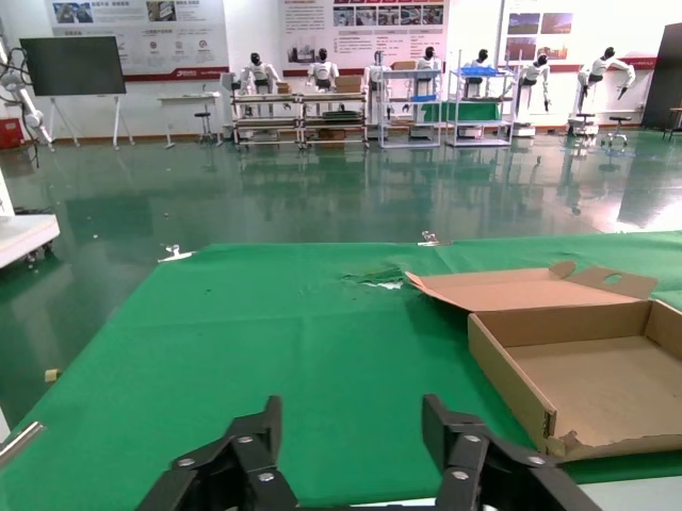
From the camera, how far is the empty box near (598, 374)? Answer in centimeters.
Approximately 48.1 cm.
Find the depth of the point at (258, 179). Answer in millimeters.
It's about 4005 mm away.
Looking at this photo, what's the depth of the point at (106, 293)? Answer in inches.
It's 82.9 in away.
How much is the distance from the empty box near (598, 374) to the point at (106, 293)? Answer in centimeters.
They're about 219.9 cm apart.
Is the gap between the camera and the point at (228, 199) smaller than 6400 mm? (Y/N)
Y
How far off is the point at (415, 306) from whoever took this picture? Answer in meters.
Maybe 0.648 m.
